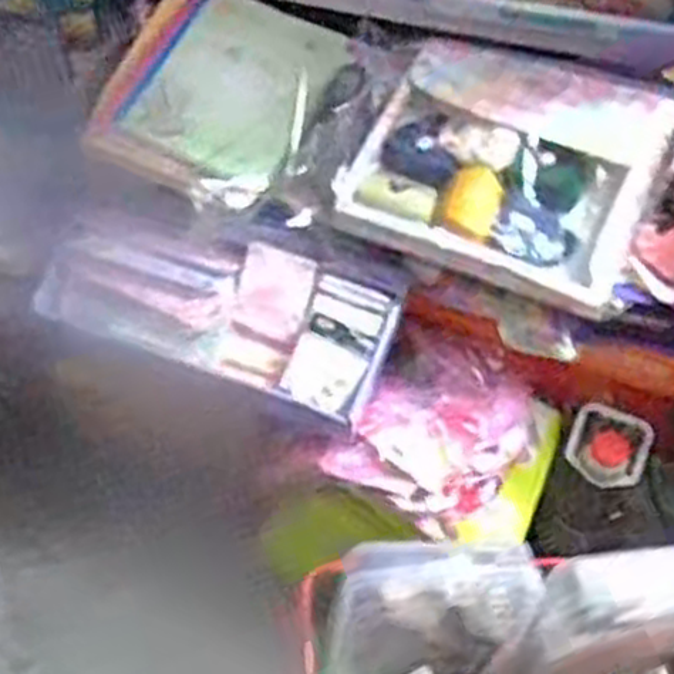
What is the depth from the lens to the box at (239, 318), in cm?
118.7
